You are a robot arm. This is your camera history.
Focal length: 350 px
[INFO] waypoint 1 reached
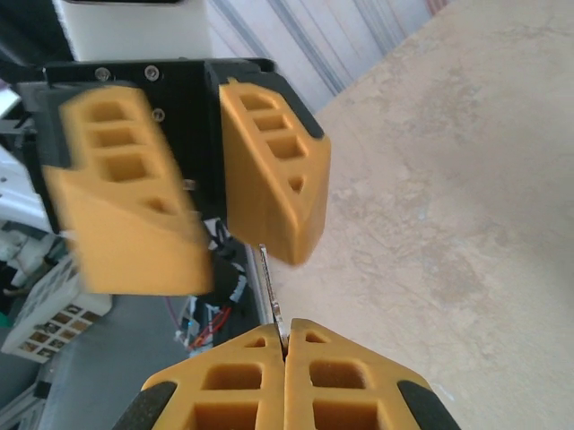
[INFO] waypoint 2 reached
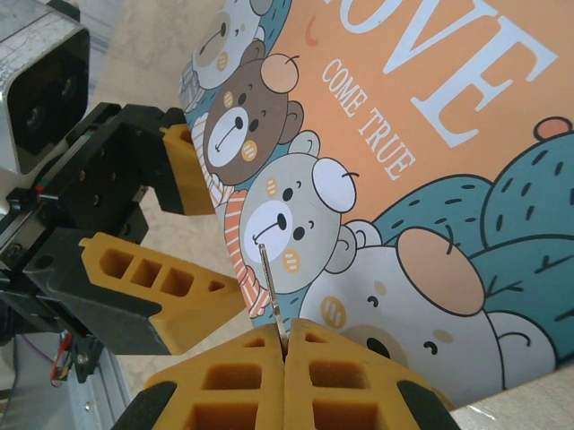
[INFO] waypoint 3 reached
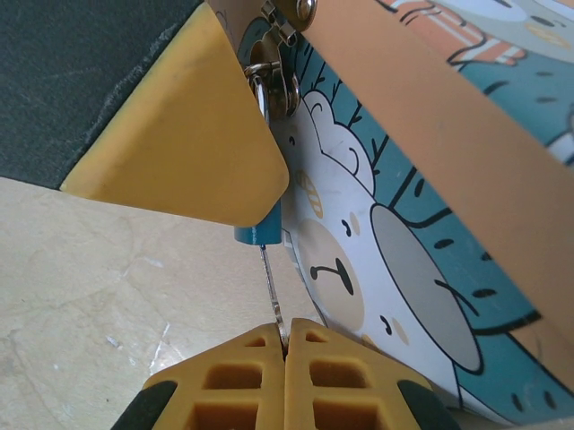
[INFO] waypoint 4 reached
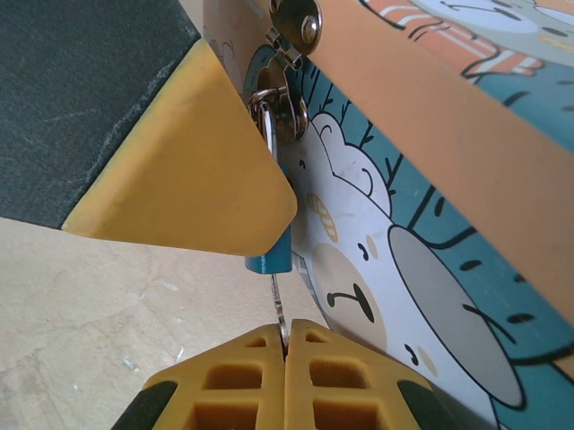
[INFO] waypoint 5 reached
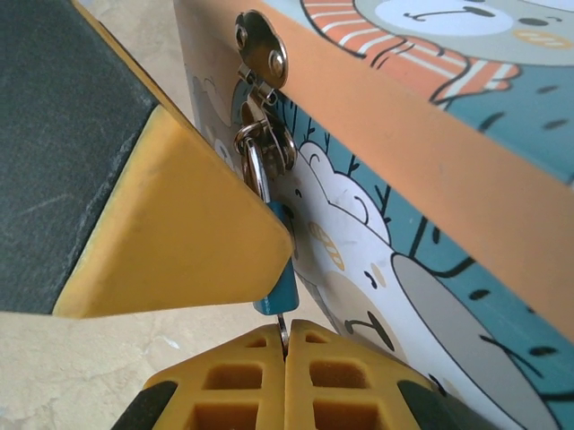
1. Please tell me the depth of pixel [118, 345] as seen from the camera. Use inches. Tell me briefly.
Roughly 8.8 inches.
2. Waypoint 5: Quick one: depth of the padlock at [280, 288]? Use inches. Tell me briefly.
Estimated at 3.2 inches.
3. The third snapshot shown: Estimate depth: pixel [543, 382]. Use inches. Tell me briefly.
Looks like 1.9 inches.
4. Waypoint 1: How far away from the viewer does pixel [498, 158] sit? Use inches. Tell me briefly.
Looks like 13.9 inches.
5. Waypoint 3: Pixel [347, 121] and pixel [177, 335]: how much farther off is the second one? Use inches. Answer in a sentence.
My estimate is 4.4 inches.
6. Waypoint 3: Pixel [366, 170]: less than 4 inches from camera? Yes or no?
Yes
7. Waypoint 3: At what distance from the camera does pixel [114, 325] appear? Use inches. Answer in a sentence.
I'd estimate 7.7 inches.
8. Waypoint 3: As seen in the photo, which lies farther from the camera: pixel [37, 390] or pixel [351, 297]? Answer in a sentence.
The more distant is pixel [37, 390].
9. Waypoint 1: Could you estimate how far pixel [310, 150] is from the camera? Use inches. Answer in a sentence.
I'd say 4.0 inches.
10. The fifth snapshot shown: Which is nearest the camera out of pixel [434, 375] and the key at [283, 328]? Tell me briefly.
Closer: pixel [434, 375]
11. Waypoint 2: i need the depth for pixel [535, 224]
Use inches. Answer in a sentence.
The camera is 2.5 inches from pixel [535, 224].
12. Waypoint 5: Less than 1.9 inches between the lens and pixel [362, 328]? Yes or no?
No
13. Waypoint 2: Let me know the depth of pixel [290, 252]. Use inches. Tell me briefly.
Around 4.2 inches.
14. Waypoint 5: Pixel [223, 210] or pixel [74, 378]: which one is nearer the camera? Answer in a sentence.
Pixel [223, 210] is closer to the camera.
